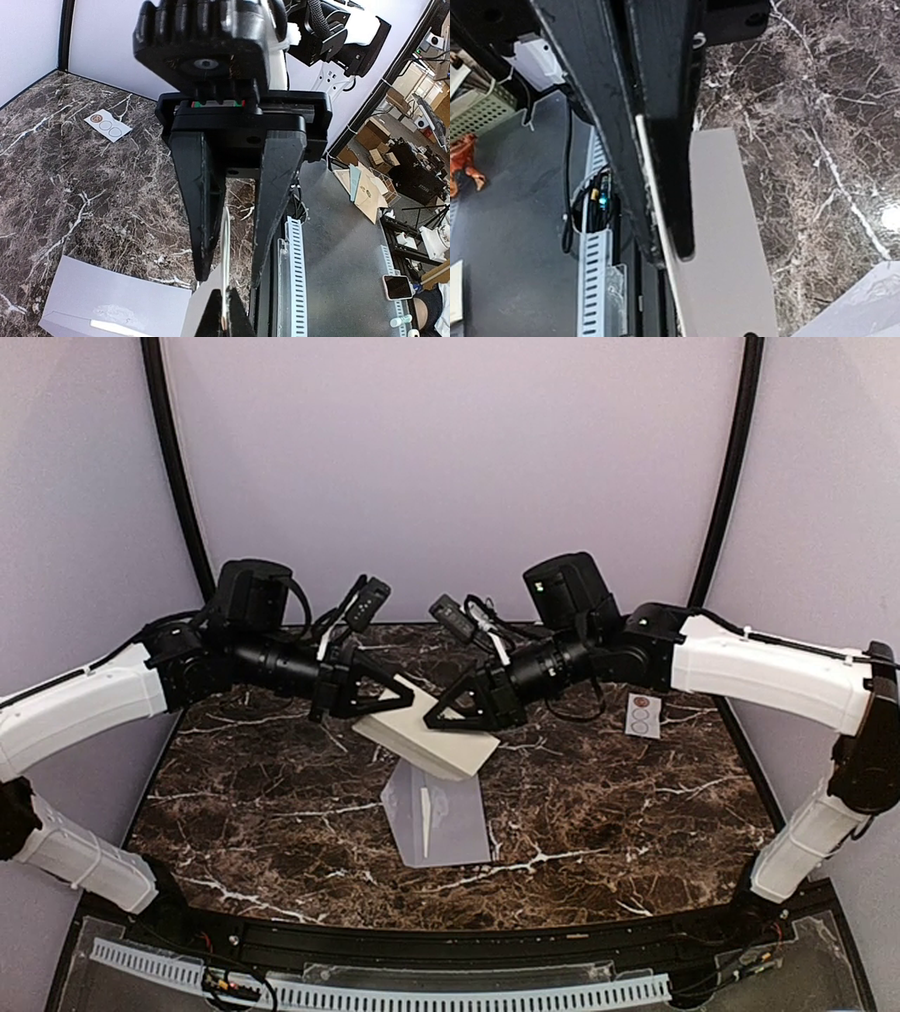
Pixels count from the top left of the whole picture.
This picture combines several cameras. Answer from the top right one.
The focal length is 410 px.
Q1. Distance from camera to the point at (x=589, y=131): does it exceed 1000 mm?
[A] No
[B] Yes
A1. A

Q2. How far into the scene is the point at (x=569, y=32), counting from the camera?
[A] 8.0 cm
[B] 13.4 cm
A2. A

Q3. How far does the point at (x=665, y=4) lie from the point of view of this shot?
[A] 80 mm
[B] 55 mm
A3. A

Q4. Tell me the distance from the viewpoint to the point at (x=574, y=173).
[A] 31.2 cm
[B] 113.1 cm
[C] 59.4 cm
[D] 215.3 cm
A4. C

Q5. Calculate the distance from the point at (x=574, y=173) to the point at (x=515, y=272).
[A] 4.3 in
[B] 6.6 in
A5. B

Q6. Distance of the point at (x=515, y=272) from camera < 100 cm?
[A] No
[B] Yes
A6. B

